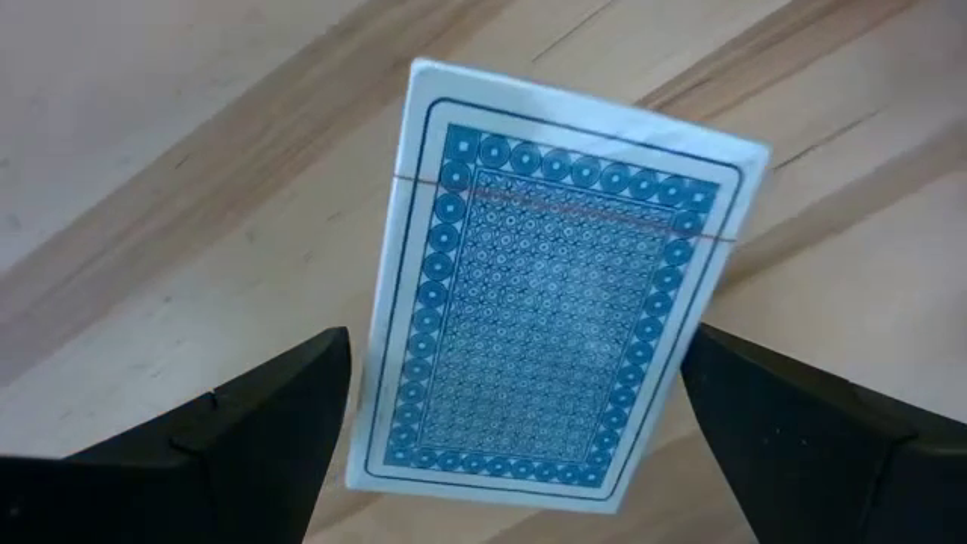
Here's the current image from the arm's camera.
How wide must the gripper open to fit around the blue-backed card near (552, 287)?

6.5cm

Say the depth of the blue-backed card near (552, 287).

9.5cm

